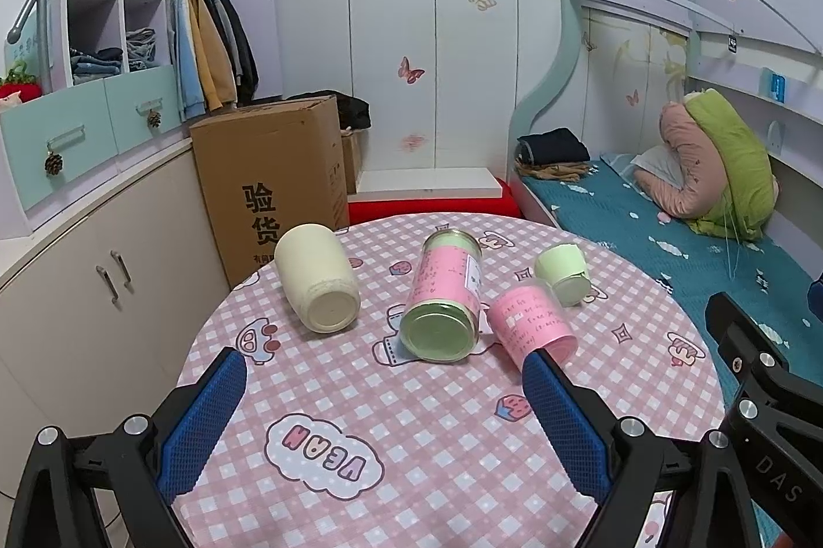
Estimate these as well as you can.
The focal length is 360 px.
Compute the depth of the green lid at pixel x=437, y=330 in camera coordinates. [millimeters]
Estimated at 290 mm.

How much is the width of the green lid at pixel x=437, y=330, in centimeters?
My estimate is 6.3 cm.

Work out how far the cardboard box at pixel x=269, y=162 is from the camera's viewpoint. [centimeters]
I'd say 103.0 cm.

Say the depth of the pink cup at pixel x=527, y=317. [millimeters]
The pink cup at pixel x=527, y=317 sits about 275 mm away.

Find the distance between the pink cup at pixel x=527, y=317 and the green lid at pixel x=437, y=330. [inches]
About 3.0 in, straight-line.

